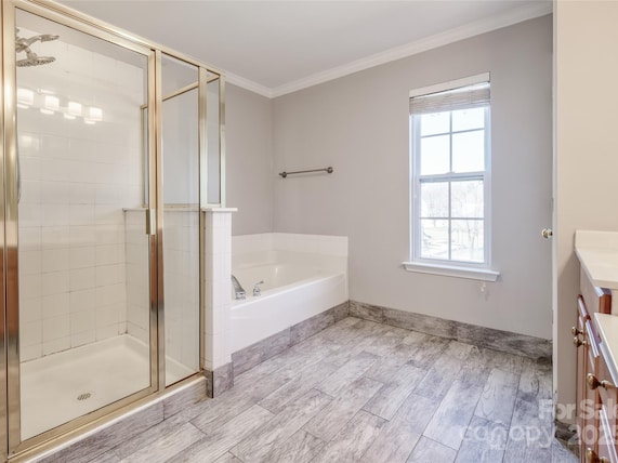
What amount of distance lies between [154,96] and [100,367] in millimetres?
1753

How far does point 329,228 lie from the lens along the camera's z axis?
11.1 ft

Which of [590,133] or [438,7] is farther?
[438,7]

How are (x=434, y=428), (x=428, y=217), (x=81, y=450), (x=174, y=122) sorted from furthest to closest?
(x=428, y=217), (x=174, y=122), (x=434, y=428), (x=81, y=450)

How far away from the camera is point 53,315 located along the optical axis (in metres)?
2.21

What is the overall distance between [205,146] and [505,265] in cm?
228

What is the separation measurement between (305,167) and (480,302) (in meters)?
2.08

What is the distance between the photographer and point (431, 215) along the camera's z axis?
112 inches

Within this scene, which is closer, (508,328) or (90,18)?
(90,18)

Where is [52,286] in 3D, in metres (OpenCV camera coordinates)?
(-1.77, 0.38, 2.22)

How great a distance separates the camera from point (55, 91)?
2227 mm

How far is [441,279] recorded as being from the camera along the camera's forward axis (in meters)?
2.75

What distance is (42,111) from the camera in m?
2.15

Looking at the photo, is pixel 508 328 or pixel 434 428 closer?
pixel 434 428

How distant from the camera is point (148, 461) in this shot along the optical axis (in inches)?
54.4

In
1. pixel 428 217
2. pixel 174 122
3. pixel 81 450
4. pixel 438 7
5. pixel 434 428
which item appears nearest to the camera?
pixel 81 450

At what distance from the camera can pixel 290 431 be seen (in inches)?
62.5

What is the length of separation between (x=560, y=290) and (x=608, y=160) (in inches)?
23.6

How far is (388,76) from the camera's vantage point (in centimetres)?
294

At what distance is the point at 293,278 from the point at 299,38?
7.25 feet

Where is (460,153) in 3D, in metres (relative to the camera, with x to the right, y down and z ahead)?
(1.24, -0.64, 2.69)

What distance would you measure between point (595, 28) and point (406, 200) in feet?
5.28

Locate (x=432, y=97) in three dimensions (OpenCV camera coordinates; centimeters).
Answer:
(102, -111, 273)
